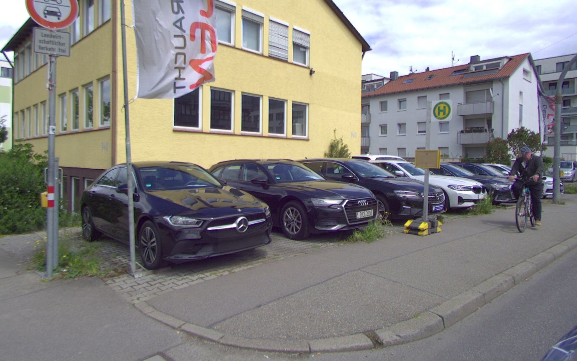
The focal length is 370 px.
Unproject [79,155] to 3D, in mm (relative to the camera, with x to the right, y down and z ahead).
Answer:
(-7979, -894, 13753)

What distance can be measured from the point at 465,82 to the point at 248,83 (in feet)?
99.4

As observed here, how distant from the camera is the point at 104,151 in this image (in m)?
12.0

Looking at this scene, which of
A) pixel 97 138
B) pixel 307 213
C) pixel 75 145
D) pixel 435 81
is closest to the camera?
pixel 307 213

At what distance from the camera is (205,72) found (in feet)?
16.8

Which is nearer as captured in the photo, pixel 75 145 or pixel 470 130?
pixel 75 145

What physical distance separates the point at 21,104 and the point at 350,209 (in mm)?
22151

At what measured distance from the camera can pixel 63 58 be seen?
4.47m

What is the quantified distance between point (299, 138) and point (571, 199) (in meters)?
11.1

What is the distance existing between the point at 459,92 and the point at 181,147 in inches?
1326

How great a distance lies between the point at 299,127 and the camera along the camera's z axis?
59.7ft

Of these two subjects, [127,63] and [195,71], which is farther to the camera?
[195,71]

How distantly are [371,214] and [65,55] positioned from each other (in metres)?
5.48

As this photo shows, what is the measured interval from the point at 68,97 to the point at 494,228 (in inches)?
602

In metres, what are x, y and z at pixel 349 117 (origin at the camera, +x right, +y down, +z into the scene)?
(3.30, -3.31, 20.56)

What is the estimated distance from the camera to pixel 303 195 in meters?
6.59

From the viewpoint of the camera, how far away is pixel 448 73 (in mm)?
41316

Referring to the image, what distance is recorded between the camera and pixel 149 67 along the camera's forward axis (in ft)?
16.3

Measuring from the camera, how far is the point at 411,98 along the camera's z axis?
41893 millimetres

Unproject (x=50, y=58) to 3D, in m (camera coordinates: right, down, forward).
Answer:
(-2.97, -1.47, 4.42)

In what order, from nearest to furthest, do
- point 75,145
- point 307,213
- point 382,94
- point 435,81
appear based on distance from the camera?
point 307,213 → point 75,145 → point 435,81 → point 382,94

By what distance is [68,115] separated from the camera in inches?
574

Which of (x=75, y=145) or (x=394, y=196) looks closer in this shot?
(x=394, y=196)
